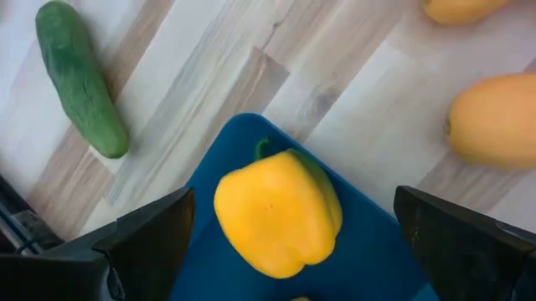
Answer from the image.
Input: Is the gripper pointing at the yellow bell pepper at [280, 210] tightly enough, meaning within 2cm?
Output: No.
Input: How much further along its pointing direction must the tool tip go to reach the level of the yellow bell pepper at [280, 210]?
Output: 4.1cm.
